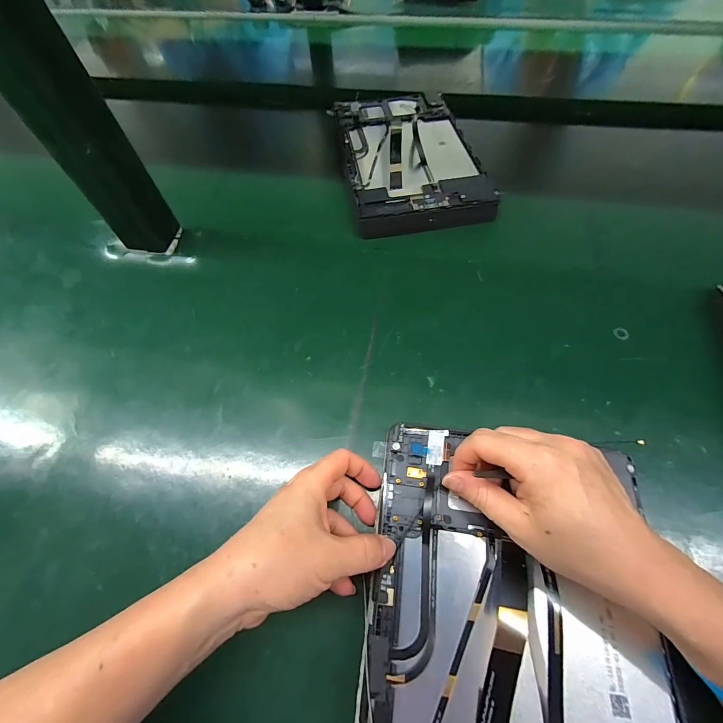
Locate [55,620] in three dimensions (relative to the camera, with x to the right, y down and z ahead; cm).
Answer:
(-18.9, 15.9, 19.9)

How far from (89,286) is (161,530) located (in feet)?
0.84

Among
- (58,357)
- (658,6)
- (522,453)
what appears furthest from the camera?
(658,6)

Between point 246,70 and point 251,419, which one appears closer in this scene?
point 251,419

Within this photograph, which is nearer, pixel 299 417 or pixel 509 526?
pixel 509 526

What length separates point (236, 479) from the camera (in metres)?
0.23

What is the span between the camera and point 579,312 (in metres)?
0.29

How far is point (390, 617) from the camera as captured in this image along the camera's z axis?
0.17 m

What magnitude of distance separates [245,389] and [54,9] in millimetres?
1199

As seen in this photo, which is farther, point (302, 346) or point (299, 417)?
point (302, 346)

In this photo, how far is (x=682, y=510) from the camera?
21.0 cm

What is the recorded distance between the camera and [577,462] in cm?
15.6

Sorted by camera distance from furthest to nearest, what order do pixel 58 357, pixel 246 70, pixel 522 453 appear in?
pixel 246 70, pixel 58 357, pixel 522 453

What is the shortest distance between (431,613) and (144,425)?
0.24 meters

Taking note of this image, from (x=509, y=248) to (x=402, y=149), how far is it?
0.18 meters

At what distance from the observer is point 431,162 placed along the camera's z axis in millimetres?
371

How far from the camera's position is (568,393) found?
0.25 m

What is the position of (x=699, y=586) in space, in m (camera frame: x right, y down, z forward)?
(0.147, 0.098, 0.141)

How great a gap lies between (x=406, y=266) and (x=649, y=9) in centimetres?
95.2

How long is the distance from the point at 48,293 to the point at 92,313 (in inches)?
2.18

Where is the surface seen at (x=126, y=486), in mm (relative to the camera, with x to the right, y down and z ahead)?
(-169, 90, 233)

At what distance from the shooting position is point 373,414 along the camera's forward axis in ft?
0.82

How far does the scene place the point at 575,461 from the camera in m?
0.16
